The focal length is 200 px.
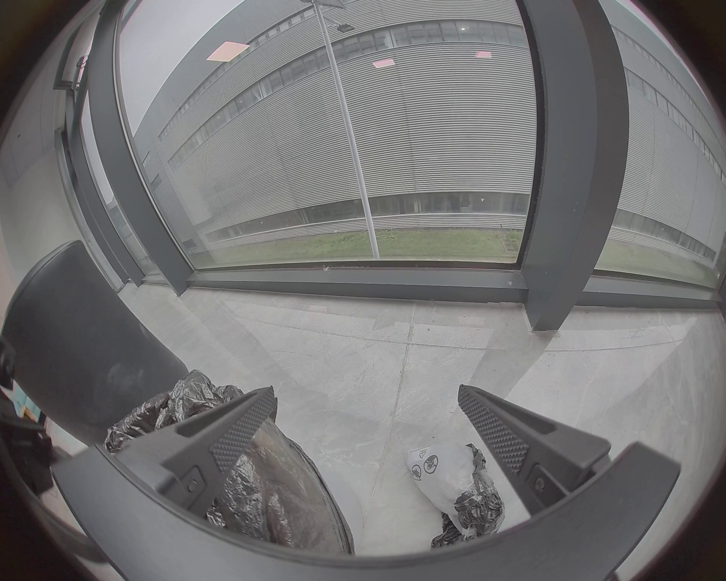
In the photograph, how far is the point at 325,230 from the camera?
496 millimetres

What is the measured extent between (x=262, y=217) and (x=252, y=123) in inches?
10.23

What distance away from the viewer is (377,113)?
0.285 metres

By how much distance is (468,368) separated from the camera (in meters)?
0.299

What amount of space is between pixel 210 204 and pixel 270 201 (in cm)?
29.6

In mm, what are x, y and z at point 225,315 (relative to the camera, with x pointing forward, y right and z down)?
(560, -443, 78)

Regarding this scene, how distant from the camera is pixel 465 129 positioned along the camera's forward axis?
0.258 meters

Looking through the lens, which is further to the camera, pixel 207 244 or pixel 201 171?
pixel 207 244

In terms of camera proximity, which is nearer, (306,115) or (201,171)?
(306,115)

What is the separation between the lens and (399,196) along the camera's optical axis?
1.259 ft

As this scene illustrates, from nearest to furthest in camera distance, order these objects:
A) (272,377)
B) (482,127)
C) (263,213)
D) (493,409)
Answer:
(493,409), (482,127), (272,377), (263,213)

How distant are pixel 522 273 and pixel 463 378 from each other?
0.272m

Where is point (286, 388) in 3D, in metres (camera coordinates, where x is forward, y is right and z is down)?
(0.343, -0.146, 0.188)

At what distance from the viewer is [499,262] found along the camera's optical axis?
39.5 cm

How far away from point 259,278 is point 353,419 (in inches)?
20.54

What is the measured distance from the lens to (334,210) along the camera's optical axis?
45.0 centimetres

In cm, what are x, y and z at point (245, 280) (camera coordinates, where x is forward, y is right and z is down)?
(61.7, -40.0, -3.8)

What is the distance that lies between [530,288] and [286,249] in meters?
0.645

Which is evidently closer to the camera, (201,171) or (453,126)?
(453,126)

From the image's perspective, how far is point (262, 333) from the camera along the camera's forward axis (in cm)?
46.8

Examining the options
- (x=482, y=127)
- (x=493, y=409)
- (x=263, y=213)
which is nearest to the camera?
(x=493, y=409)

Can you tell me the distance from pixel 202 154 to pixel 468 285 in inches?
32.83

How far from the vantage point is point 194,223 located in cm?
63.5
